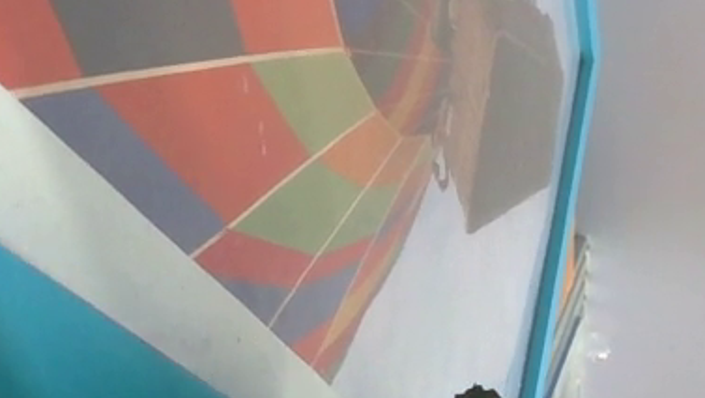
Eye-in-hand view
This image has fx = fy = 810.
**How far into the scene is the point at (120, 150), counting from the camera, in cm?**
13.7

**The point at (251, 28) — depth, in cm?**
18.0

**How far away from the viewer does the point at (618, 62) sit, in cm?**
62.4

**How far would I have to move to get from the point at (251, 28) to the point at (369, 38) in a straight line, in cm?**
6.5

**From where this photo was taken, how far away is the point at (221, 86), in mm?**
168

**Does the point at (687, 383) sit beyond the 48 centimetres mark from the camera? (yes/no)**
Yes

